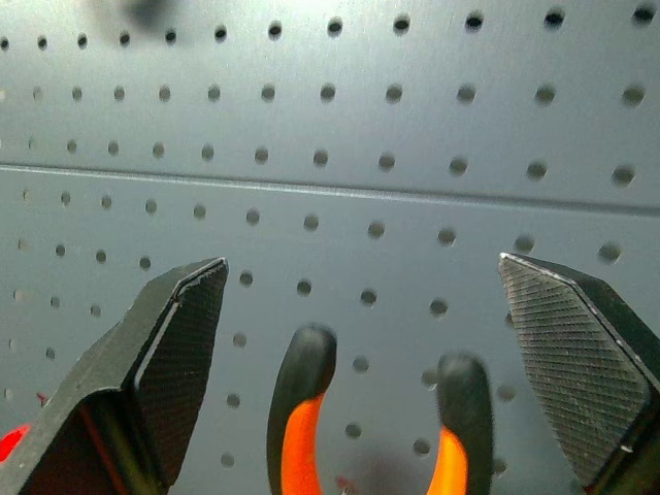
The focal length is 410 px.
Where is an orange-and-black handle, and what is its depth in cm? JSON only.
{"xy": [307, 365], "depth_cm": 10.6}
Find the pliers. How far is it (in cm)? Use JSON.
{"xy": [464, 464], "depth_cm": 10.1}
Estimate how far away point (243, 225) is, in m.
0.189
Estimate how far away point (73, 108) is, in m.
0.219
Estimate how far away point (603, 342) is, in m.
0.066
